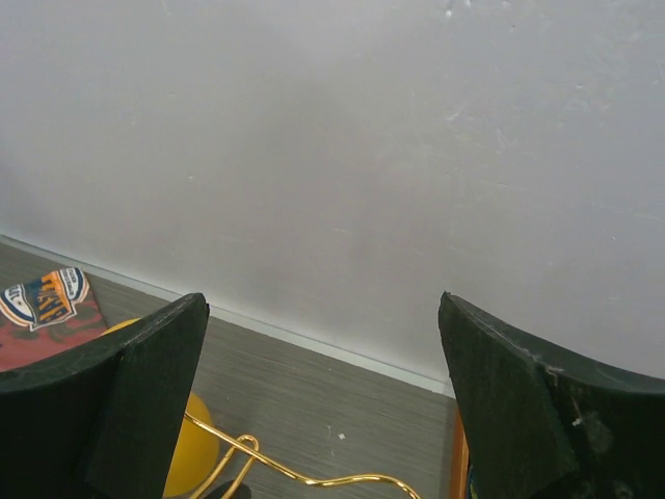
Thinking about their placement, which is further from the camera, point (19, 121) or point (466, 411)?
point (19, 121)

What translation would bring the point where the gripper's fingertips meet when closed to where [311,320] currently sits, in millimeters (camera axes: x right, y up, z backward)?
(-21, -81, -460)

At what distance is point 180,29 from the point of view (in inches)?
15.18

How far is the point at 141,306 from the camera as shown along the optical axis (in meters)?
0.640

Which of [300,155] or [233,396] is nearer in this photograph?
[300,155]

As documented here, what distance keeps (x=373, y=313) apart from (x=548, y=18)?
14.80 inches

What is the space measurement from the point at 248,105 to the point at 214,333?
0.349m

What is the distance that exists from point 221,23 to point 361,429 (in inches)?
19.20

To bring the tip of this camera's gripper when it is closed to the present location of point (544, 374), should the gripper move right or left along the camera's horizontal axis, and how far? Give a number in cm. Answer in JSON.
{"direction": "right", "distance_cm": 4.4}

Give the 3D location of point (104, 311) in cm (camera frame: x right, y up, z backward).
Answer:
(-34.3, -8.8, -62.5)

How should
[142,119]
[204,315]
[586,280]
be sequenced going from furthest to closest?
1. [142,119]
2. [586,280]
3. [204,315]

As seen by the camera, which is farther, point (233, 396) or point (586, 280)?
point (233, 396)

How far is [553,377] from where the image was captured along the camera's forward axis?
0.075m

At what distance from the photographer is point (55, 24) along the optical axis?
425mm

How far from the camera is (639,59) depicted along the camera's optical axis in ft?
0.941

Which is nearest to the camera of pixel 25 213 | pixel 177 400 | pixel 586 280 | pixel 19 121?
pixel 177 400

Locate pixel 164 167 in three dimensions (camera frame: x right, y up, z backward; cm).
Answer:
(-20.2, 10.7, -50.7)

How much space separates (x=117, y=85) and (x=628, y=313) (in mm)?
603

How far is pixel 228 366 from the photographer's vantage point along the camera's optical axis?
1.894 ft

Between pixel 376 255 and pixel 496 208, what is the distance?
0.146 meters

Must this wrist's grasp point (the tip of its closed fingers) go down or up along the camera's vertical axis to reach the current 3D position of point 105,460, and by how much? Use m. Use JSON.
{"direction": "down", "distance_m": 0.024}

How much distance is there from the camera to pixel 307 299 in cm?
58.2

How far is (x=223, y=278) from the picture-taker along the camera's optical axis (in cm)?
61.2

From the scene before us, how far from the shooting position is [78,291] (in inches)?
24.77

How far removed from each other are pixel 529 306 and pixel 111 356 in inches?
18.28

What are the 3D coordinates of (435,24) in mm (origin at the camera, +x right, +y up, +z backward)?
(85, 178, -314)

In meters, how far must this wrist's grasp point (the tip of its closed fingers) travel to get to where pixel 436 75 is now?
0.268
